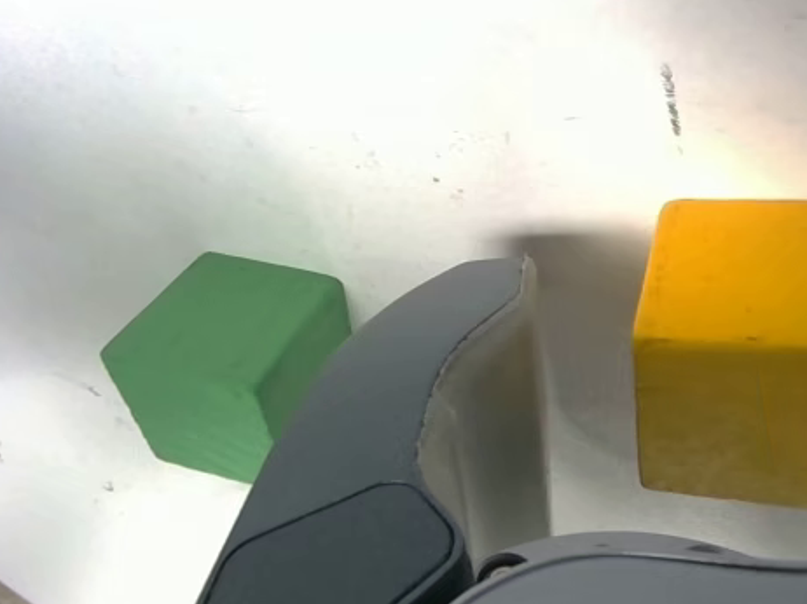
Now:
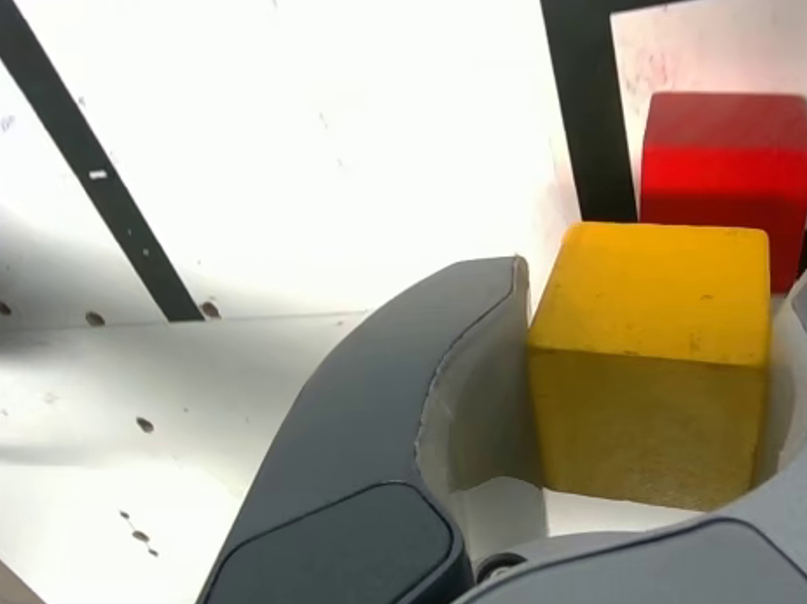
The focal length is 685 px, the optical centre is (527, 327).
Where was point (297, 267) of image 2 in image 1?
out of view
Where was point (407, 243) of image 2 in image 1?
out of view
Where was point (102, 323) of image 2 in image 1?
out of view
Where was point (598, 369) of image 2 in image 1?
moved
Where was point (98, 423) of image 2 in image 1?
out of view
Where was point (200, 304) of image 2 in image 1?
out of view
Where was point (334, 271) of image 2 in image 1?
out of view
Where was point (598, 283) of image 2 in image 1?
moved
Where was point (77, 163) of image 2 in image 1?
out of view
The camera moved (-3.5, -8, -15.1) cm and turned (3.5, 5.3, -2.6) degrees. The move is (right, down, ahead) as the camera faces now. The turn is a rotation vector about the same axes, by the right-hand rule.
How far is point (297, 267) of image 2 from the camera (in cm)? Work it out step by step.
Match in image 1: out of view, so can't triangulate
Depth by eye ≈ 26.0 cm
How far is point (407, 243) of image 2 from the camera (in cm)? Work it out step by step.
Match in image 1: out of view, so can't triangulate
Depth by eye ≈ 24.2 cm
